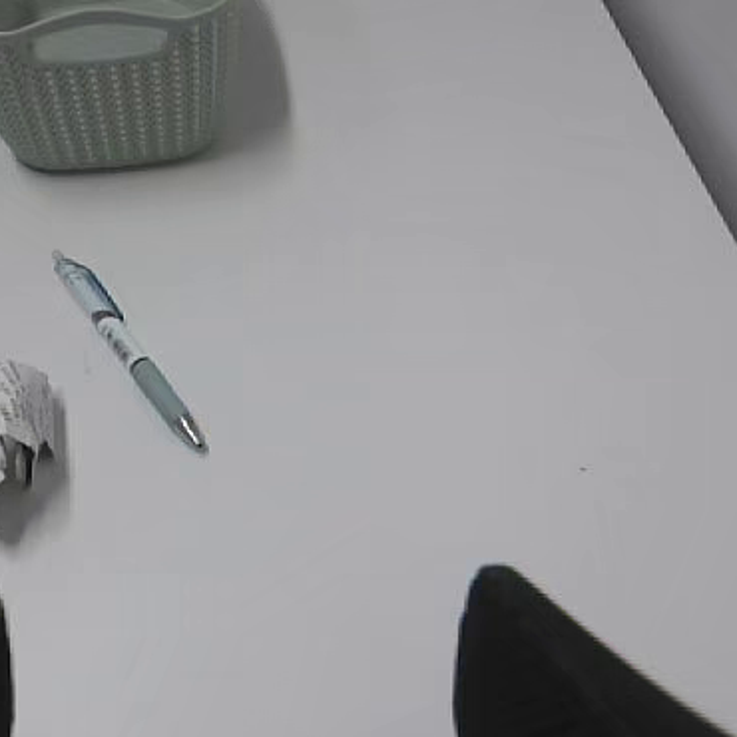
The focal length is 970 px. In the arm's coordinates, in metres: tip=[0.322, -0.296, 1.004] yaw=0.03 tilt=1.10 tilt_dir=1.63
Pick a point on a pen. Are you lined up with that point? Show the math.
Pen: pixel (80, 279)
Spot straight below the gripper: below the image
Gap right in the image ≈ -0.084 m
Gap up in the image ≈ 0.308 m
Image right, in the arm's axes = (cos(yaw), sin(yaw)) = (cos(0.03), sin(0.03)) = (1.000, 0.030)
Image up, in the arm's axes = (-sin(yaw), cos(yaw)) = (-0.030, 1.000)
Move = gap right × image right + gap up × image up = -0.084 × (1.000, 0.030) + 0.308 × (-0.030, 1.000) = (-0.093, 0.305) m
New position = tip + move = (0.322, -0.296) + (-0.093, 0.305) = (0.229, 0.009) m
Length of the move = √((-0.093)² + 0.305²) = 0.319 m
Lined up (within 0.02 m)? 0.319 ≥ 0.02, so no
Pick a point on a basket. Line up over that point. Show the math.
Basket: pixel (94, 84)
Spot straight below the gripper: below the image
Gap right in the image ≈ -0.072 m
Gap up in the image ≈ 0.388 m
Image right, in the arm's axes = (cos(yaw), sin(yaw)) = (cos(0.03), sin(0.03)) = (1.000, 0.030)
Image up, in the arm's axes = (-sin(yaw), cos(yaw)) = (-0.030, 1.000)
Move = gap right × image right + gap up × image up = -0.072 × (1.000, 0.030) + 0.388 × (-0.030, 1.000) = (-0.084, 0.386) m
New position = tip + move = (0.322, -0.296) + (-0.084, 0.386) = (0.238, 0.090) m
Length of the move = √((-0.084)² + 0.386²) = 0.395 m
Lined up to begin with (within 0.02 m)? 0.395 ≥ 0.02, so no
